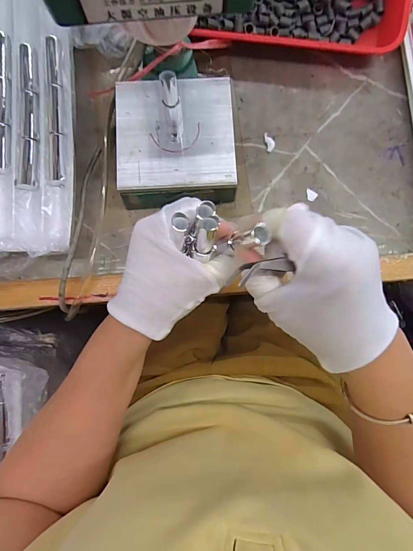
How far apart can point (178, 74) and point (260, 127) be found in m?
0.110

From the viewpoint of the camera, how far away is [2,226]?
1.118ft

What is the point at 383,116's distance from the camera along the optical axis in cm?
39.9

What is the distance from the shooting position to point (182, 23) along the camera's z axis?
197 mm

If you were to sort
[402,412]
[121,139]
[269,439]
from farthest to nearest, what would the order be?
[121,139], [269,439], [402,412]

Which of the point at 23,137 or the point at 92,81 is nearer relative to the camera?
the point at 23,137

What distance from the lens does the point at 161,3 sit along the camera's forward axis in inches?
6.05

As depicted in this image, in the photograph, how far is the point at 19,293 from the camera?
1.121 feet

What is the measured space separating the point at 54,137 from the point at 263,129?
23.2 cm

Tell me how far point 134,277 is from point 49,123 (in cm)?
20.8

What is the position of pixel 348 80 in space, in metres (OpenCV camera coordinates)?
(0.172, -0.236, 0.403)

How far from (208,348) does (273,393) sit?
102 mm

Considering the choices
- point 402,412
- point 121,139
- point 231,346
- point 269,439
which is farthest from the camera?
point 231,346

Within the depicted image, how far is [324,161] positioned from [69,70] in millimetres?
290

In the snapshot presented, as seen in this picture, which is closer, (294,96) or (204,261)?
(204,261)

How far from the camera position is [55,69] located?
1.114ft

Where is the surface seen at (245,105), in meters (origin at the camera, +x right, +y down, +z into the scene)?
(0.047, -0.204, 0.401)

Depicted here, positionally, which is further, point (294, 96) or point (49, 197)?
point (294, 96)

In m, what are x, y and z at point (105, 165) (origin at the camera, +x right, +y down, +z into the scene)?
(-0.109, -0.119, 0.361)

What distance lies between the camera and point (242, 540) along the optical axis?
0.180m

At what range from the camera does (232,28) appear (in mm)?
380

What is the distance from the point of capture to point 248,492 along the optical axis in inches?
8.57

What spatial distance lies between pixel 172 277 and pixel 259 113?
266 mm
